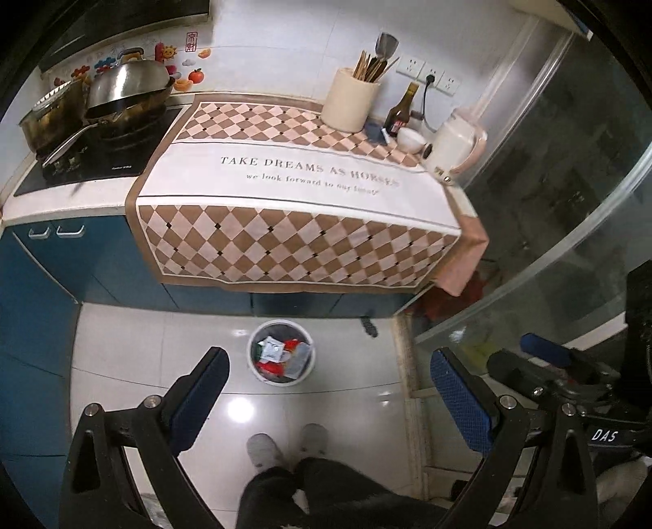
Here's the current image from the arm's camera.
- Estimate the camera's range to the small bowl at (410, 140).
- 77.0 centimeters
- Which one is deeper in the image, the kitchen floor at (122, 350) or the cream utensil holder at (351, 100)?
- The kitchen floor
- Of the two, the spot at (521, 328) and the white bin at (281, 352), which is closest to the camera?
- The spot at (521, 328)
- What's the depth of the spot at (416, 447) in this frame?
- 103.1 centimeters
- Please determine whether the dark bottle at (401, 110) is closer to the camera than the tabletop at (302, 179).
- No
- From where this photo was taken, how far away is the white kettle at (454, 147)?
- 64.2 centimeters
